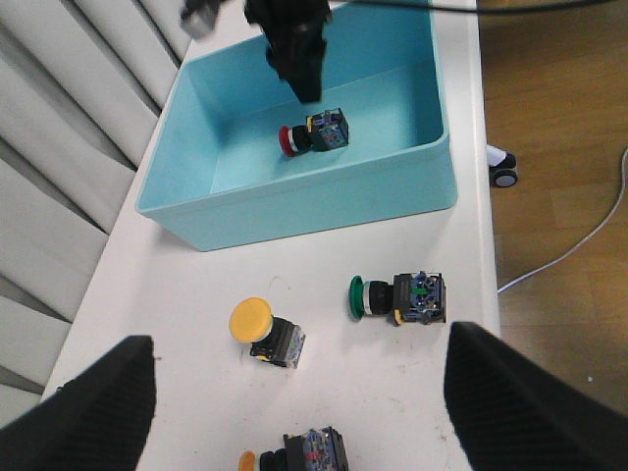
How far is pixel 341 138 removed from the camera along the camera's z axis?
1.723 feet

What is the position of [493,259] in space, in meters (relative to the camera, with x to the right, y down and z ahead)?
(0.150, 0.038, 0.407)

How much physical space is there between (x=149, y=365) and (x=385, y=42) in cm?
54.3

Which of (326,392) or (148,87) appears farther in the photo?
(148,87)

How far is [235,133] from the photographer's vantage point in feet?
2.079

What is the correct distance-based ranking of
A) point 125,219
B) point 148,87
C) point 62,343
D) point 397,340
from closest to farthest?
point 397,340 → point 62,343 → point 125,219 → point 148,87

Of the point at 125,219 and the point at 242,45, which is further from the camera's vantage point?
the point at 125,219

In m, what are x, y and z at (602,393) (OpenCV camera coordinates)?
(0.551, 0.344, 0.927)

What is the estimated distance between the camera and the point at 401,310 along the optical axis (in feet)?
1.242

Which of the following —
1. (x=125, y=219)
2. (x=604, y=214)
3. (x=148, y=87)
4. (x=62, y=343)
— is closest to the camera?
(x=62, y=343)

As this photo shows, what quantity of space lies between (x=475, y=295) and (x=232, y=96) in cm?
40.6

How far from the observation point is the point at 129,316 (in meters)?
0.537

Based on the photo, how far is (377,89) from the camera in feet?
1.882

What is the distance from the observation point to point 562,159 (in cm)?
121.7

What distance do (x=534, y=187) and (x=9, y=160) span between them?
1.115 m

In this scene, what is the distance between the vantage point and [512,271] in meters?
1.118

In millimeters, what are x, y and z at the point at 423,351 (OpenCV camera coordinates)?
(86, 109, 384)

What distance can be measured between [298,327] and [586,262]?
0.883 m

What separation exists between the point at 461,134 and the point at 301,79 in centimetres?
17.0

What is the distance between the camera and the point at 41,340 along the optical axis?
0.521 metres

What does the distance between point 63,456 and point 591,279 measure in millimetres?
1164

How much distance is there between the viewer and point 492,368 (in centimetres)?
8.8

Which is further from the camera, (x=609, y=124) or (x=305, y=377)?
(x=609, y=124)
